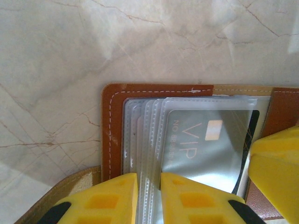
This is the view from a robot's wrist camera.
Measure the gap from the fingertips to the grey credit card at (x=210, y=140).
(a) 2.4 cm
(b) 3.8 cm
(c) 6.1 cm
b

